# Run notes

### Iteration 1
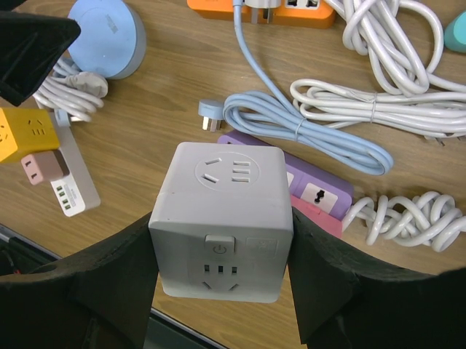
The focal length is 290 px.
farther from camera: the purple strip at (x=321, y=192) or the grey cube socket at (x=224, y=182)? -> It's the purple strip.
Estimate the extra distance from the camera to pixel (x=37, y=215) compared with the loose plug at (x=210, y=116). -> 7.1 in behind.
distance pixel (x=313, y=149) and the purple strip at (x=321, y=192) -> Just about 2.2 in.
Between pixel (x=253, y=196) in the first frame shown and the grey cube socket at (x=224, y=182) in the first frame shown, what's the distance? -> They're about 0.6 in apart.

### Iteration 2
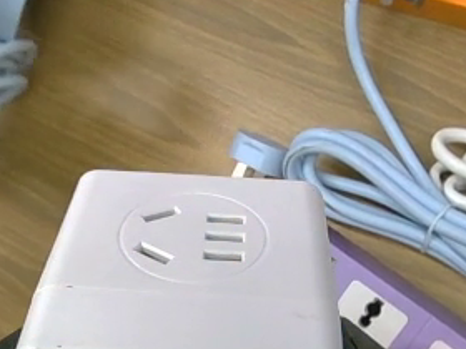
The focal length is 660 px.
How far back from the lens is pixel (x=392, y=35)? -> 15.1 in from the camera.
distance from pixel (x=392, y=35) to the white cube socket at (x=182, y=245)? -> Around 11.2 in.
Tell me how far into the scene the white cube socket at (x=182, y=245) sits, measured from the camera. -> Somewhere near 5.3 in.
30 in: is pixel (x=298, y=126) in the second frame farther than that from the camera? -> no
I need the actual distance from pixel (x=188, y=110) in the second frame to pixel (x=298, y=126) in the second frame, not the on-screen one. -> They're about 2.8 in apart.
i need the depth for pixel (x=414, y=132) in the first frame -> I'd say 10.4 in.
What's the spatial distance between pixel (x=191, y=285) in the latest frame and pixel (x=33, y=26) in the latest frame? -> My estimate is 15.3 in.
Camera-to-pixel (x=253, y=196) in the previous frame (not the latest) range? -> 4.9 in.
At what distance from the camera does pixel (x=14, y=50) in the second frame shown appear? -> Roughly 16.8 in.
